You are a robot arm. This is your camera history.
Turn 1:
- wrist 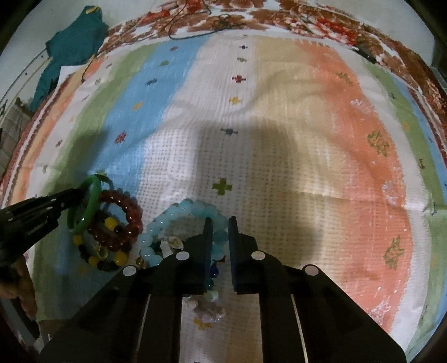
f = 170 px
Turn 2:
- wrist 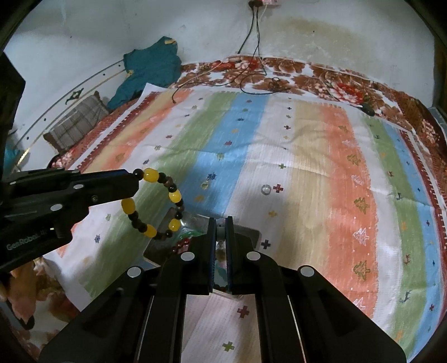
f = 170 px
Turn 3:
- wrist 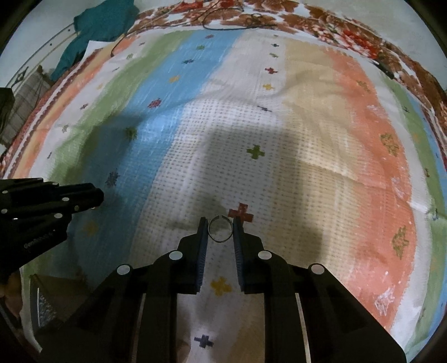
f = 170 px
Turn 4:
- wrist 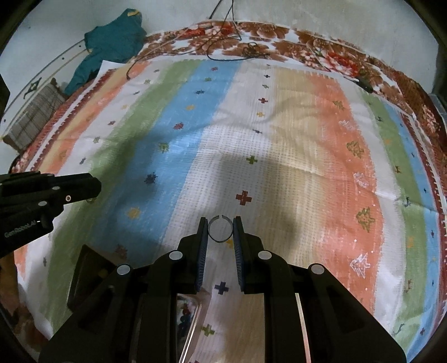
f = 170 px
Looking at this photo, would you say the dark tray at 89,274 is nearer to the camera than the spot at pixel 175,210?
Yes
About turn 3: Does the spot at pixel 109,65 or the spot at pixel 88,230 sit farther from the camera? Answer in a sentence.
The spot at pixel 109,65 is further.
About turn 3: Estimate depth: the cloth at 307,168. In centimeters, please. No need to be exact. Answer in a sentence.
That's 14 cm.
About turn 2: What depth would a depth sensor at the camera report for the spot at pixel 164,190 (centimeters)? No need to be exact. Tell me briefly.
Looks like 35 cm.
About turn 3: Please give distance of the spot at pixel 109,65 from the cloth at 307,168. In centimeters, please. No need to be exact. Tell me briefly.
About 48 cm.
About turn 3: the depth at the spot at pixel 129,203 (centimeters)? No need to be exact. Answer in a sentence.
That's 14 cm.
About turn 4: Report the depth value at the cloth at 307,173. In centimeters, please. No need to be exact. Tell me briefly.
Depth: 22 cm.
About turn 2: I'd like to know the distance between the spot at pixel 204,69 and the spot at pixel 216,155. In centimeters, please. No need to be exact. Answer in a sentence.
It comes to 72 cm.
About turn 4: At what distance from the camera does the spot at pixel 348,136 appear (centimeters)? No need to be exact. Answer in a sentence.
Its depth is about 26 cm.
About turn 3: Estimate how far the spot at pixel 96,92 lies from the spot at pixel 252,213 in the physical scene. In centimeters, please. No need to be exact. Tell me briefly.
Straight line: 36 cm.
